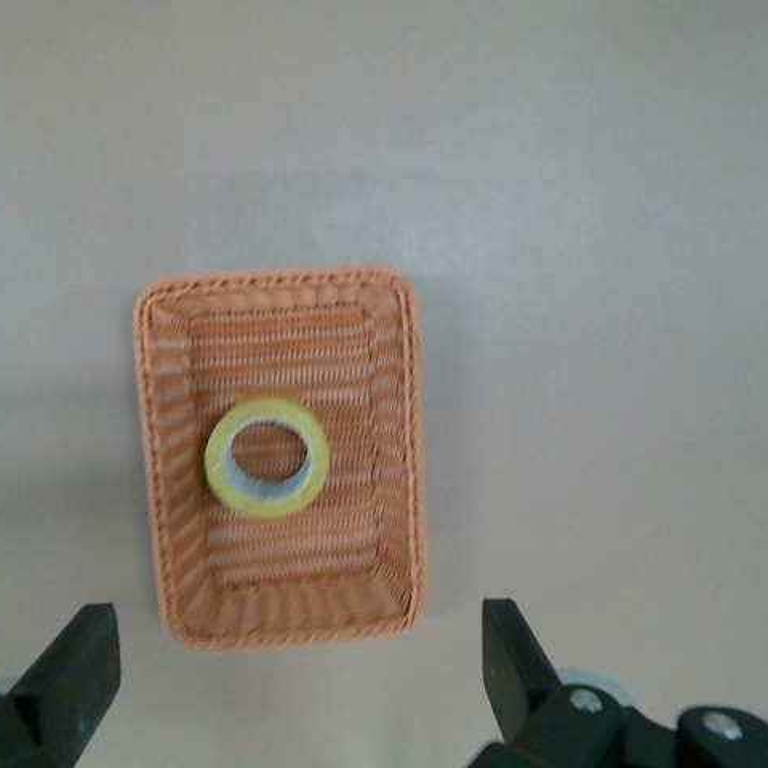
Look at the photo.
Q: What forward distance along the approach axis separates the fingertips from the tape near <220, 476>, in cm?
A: 40.6 centimeters
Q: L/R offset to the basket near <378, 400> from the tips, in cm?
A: right by 5.0 centimeters
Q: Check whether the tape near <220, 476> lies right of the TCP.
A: no
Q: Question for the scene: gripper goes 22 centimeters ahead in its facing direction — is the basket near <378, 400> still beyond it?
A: yes
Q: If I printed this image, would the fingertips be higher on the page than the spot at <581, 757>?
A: yes
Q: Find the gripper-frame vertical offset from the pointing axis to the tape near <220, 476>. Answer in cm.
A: down by 7.0 centimeters
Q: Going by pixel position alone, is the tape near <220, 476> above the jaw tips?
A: yes
